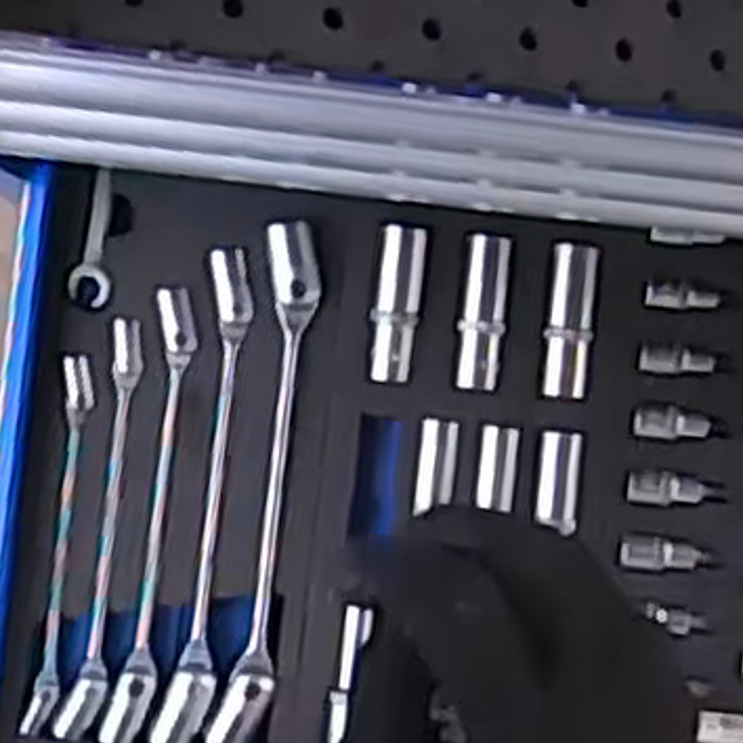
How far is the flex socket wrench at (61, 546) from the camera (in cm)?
69.6
